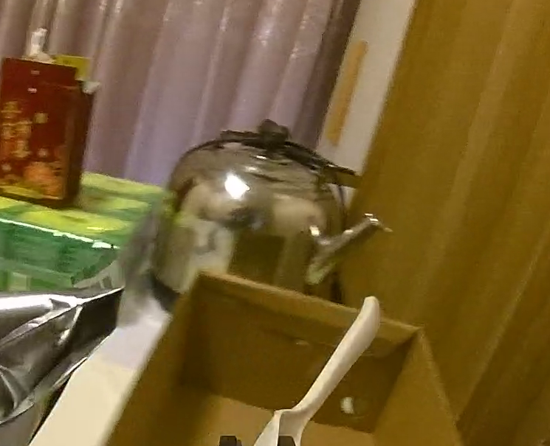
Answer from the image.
### Distance from camera to pixel column 114, row 26: does it exceed 100 inches? (Y/N)
N

### Distance from camera to pixel column 384, row 75: does it exceed 74 inches? (Y/N)
N

### Distance from camera to pixel column 169, row 199: does it exceed 33 inches? (Y/N)
N

### Distance from camera to pixel column 472, row 359: does it exceed 60 inches? (Y/N)
N

### Distance from camera to pixel column 548, row 378: does it exceed 70 inches? (Y/N)
N

### Distance from camera to pixel column 523, row 212: does it exceed 17 inches? (Y/N)
Y

### Can you tell how far pixel column 5, row 318 is from the camera? No need to be exact. Write numbers in words.
six inches

